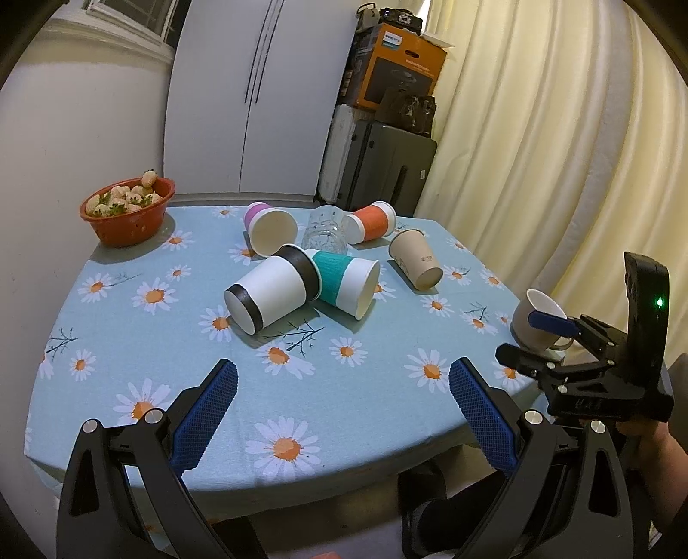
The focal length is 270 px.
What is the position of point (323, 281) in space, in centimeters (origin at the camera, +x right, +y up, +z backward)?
(-2.6, 0.7, -30.7)

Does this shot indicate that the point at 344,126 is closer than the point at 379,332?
No

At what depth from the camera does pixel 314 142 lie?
1472 mm

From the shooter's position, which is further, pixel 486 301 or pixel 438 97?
pixel 438 97

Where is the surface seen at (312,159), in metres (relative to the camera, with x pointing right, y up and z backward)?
(-0.209, 0.816, -1.543)

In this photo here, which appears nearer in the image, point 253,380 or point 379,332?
point 253,380

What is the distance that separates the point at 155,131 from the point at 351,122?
1116mm

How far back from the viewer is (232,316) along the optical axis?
0.275 meters

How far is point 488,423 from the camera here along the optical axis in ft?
0.241

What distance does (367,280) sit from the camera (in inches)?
11.51

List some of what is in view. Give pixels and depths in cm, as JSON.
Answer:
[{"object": "pink cup", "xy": [270, 228], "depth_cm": 36.6}, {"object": "tan cup", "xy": [416, 259], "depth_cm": 40.1}, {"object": "grey mug", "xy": [525, 331], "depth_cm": 35.1}, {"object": "teal-banded cup", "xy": [346, 284], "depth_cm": 29.5}, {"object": "daisy tablecloth", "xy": [301, 387], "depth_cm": 23.9}, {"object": "orange cup", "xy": [371, 222], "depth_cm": 46.4}]

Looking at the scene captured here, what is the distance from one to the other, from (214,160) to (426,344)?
1.564m

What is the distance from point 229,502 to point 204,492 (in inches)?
1.30

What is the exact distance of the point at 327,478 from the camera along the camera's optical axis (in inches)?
7.26

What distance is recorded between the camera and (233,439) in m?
0.180

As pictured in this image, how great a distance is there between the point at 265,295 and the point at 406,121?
1.239m

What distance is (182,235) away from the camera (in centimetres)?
38.3

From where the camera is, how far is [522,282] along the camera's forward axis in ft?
2.964
